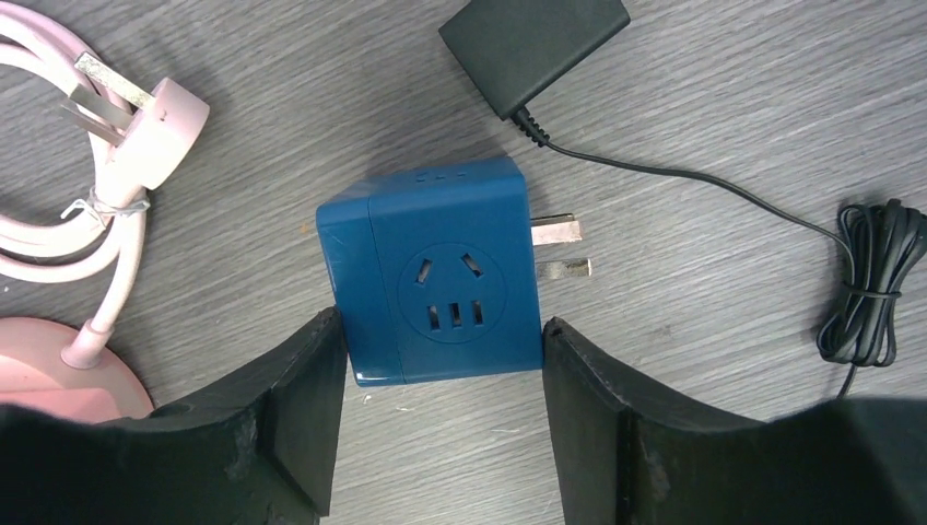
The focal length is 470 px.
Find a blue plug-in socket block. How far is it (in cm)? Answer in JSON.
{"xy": [426, 229], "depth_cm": 13.0}
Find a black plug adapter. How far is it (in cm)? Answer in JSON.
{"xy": [519, 41], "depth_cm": 14.4}
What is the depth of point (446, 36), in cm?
14.6
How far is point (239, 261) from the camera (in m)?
0.198
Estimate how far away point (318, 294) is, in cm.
20.1
